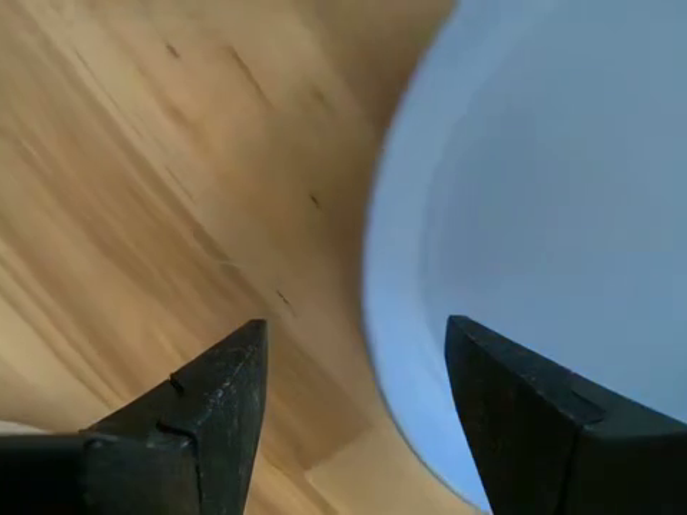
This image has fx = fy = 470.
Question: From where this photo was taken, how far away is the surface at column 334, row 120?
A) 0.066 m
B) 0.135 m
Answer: B

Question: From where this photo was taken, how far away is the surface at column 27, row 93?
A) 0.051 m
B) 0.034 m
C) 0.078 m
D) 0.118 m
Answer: D

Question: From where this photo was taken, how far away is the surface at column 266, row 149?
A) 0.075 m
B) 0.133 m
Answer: B

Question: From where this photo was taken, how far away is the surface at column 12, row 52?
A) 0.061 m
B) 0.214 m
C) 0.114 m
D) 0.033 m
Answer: C

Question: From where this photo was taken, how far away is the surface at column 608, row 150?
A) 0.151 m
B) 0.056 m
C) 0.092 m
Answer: A

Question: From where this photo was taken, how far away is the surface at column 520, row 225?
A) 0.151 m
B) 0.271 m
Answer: A

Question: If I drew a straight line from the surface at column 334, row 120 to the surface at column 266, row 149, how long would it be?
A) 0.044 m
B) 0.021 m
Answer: B

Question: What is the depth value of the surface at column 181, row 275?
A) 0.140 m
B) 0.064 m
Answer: A

